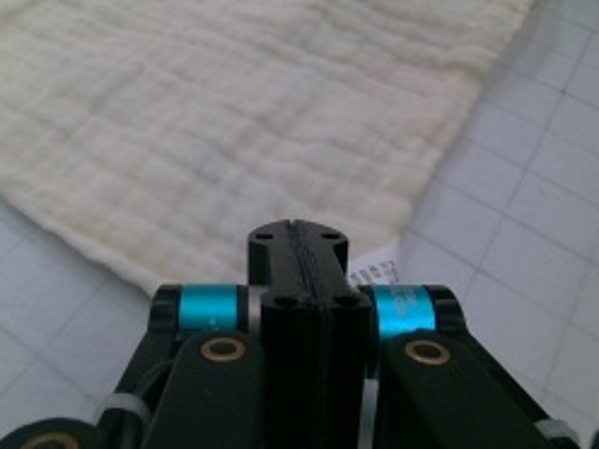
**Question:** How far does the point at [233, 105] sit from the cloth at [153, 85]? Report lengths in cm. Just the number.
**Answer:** 2.5

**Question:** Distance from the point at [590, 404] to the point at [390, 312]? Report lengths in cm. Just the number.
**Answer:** 6.9

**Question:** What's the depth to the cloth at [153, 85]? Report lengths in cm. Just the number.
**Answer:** 15.5

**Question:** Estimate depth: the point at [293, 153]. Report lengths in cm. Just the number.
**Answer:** 14.9

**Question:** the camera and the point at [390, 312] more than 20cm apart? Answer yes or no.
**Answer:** no

